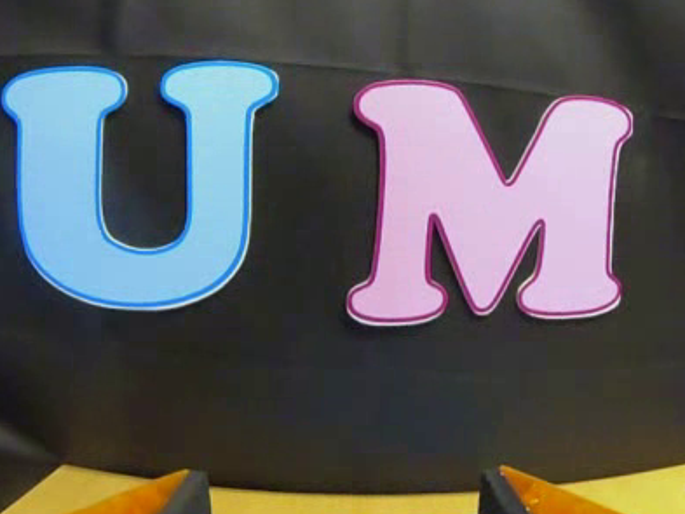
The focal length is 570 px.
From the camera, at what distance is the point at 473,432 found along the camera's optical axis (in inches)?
27.10

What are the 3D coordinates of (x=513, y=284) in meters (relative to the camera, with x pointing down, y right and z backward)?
(0.039, 0.205, -0.649)

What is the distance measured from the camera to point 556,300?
0.644 meters

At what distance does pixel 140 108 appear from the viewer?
58.6 cm

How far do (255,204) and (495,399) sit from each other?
40.9cm

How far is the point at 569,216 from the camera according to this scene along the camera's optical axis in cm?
63.0

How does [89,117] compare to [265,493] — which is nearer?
[89,117]

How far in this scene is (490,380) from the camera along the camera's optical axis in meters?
0.673

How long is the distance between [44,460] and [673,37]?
111.3cm

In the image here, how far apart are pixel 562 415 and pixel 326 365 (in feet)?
1.086

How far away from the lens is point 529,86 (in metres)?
0.609

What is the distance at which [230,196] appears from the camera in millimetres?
603

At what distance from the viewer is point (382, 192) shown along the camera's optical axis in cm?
61.9

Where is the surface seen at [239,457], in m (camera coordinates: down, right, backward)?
(0.304, -0.137, -0.692)

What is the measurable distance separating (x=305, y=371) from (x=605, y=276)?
1.295 feet

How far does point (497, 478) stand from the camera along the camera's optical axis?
141 mm

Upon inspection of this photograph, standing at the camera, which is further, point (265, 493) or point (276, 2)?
point (265, 493)

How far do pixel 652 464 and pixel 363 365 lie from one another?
1.647 feet

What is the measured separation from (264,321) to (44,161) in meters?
0.341

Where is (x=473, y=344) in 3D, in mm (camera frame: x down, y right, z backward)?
(122, 160, -663)
